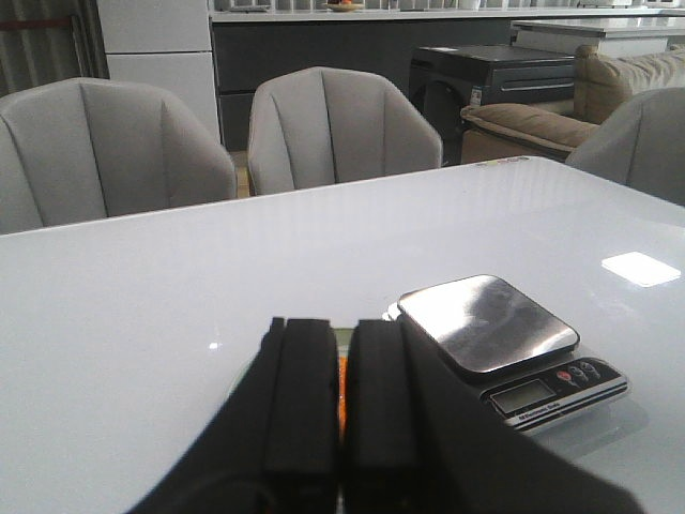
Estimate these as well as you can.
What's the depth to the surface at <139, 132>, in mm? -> around 1079 millimetres
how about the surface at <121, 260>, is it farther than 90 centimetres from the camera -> nope
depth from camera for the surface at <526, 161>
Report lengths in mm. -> around 1136 millimetres
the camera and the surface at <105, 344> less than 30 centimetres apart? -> nope
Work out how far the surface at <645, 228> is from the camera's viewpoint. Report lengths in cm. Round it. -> around 82 centimetres
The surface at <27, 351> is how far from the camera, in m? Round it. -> around 0.54 metres
